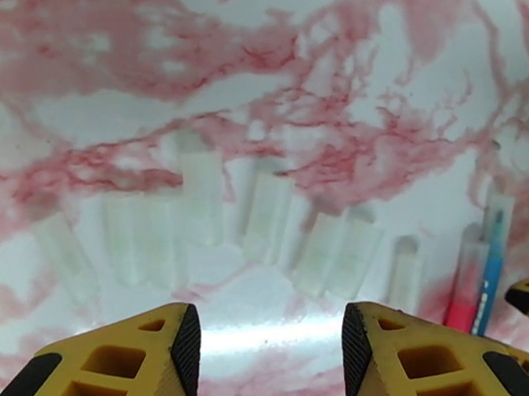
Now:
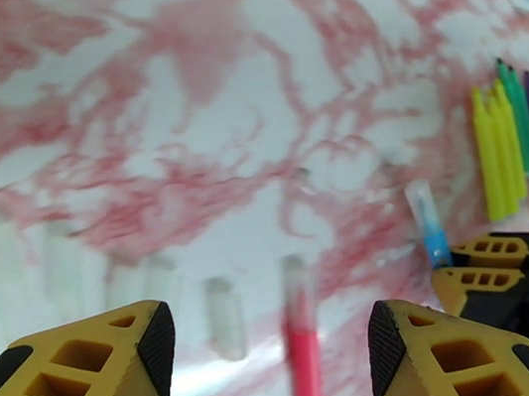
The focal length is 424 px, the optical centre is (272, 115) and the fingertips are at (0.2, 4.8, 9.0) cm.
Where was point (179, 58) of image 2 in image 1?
[408, 9]
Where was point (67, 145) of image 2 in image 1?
[292, 78]
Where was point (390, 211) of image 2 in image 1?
out of view
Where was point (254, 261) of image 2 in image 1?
[441, 226]
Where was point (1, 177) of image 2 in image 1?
[211, 101]
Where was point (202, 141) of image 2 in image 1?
[421, 97]
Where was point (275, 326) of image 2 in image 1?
[443, 293]
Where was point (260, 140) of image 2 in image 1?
[466, 106]
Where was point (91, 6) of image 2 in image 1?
out of view
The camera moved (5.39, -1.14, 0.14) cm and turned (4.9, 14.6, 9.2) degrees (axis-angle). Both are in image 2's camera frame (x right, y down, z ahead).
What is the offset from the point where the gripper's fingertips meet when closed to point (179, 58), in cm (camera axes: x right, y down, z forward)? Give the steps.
Match in image 1: (408, 9)
Lens distortion: too large to triangulate
Depth by eye: about 20.5 cm
Right of the camera = (x - centre x) * depth / focal length = (179 - 272) * 20.5 / 424 = -4.5 cm
Down from the camera = (y - centre y) * depth / focal length = (58 - 115) * 20.5 / 424 = -2.8 cm
From the fingertips = (right, down, depth) - fingertips = (-4.5, -2.8, 20.5) - (0.2, 4.8, 9.0) = (-4.7, -7.6, 11.5) cm
Would closing now pinch that exact spot? no
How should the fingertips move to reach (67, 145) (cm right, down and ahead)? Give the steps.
Match in image 1: (292, 78)
Lens distortion: too large to triangulate
Depth by eye: about 17.1 cm
Right of the camera: about -9.1 cm
Down from the camera: about 1.3 cm
From the fingertips = (right, down, depth) - fingertips = (-9.1, 1.3, 17.1) - (0.2, 4.8, 9.0) = (-9.3, -3.5, 8.1) cm
Would closing now pinch that exact spot? no
